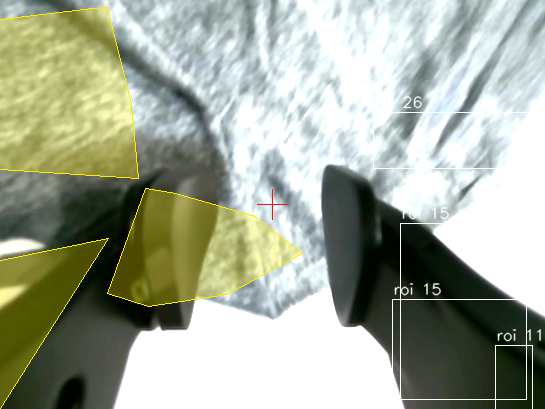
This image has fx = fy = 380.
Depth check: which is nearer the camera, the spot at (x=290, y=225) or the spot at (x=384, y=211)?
spot at (x=384, y=211)
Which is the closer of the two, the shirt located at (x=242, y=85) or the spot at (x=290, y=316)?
shirt located at (x=242, y=85)
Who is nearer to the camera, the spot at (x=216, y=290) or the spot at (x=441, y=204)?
spot at (x=216, y=290)
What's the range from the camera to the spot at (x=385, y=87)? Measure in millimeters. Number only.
159
